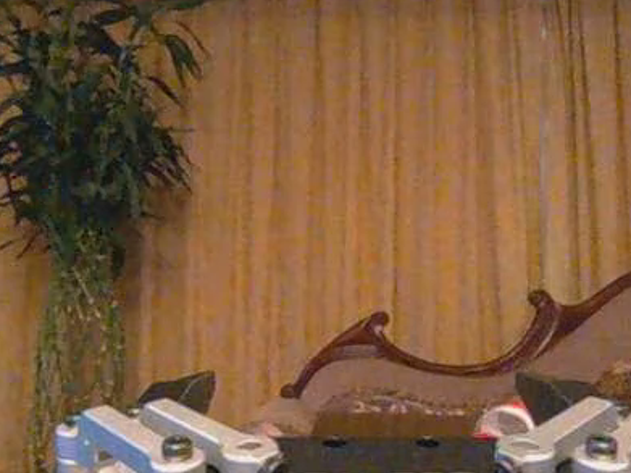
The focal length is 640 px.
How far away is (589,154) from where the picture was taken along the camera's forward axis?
2.699 meters

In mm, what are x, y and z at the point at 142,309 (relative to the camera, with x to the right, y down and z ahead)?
(-765, 323, 2841)

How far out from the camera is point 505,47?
2.743 m

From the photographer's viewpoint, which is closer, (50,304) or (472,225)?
(50,304)

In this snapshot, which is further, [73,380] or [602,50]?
[602,50]

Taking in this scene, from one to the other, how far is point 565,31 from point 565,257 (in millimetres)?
996

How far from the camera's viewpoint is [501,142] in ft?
8.892

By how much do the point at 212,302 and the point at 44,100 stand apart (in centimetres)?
112.5

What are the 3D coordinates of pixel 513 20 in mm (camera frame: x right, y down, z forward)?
(873, -950, 2744)

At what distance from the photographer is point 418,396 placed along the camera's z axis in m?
2.094

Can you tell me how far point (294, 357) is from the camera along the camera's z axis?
2.768 metres

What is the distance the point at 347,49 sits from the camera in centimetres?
281.7

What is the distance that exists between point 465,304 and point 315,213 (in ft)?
2.496

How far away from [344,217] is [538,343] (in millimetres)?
992

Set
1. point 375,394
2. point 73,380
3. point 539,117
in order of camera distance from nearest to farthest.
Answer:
1. point 375,394
2. point 73,380
3. point 539,117

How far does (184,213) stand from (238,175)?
29.4 cm

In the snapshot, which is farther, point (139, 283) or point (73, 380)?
point (139, 283)

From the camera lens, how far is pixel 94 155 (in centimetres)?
213.0

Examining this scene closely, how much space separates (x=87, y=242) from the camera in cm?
217.3

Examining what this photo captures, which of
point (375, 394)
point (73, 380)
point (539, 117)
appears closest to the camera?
point (375, 394)

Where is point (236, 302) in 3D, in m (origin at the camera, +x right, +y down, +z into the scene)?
(-0.346, 0.292, 2.810)

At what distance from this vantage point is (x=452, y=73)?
2767 millimetres

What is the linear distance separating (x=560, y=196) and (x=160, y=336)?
1.852 metres
